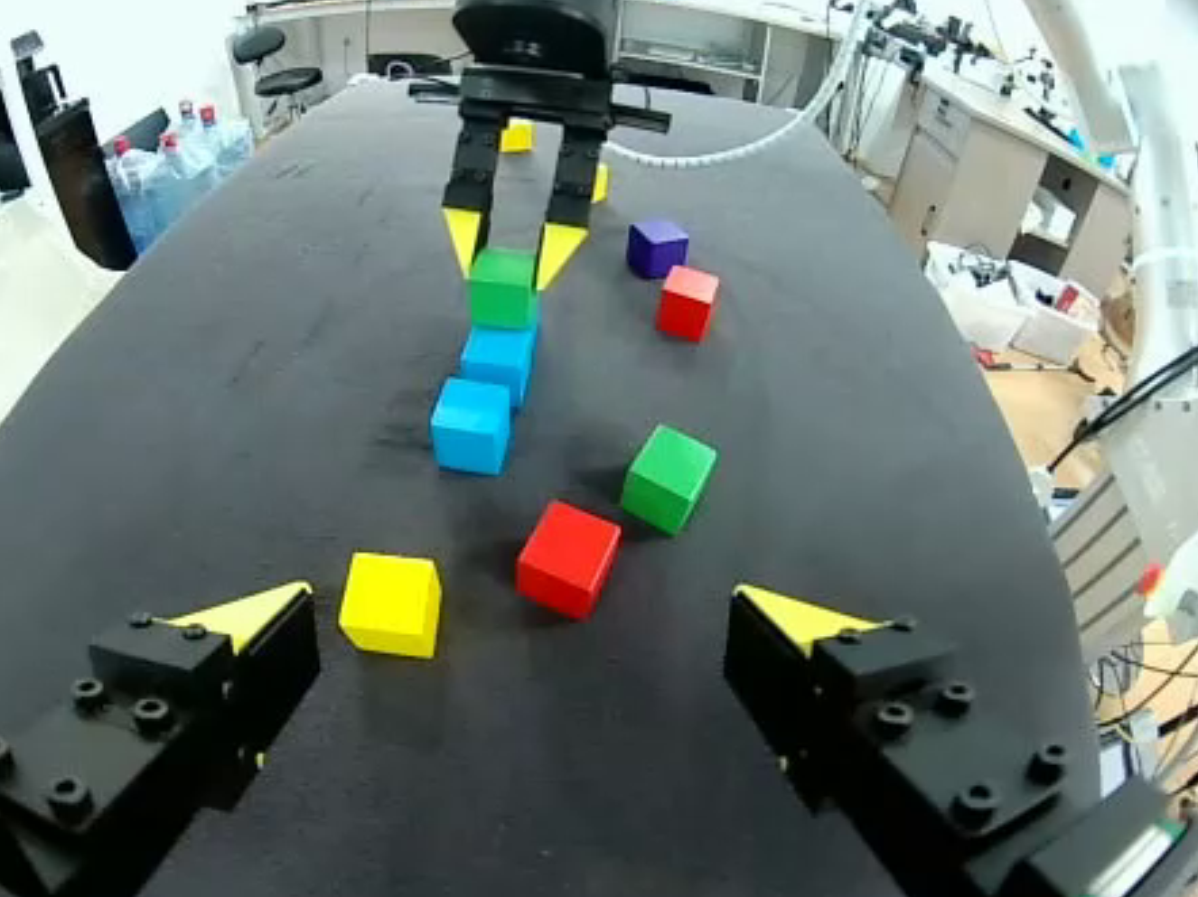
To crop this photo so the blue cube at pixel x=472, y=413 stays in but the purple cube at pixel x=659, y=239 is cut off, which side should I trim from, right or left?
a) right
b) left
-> a
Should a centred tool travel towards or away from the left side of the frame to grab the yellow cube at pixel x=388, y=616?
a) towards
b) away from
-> a
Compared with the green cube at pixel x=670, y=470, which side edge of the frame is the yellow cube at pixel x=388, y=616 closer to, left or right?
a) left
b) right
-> a
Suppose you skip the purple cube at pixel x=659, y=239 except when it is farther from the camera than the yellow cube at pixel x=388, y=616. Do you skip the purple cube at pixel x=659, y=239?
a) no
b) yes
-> a
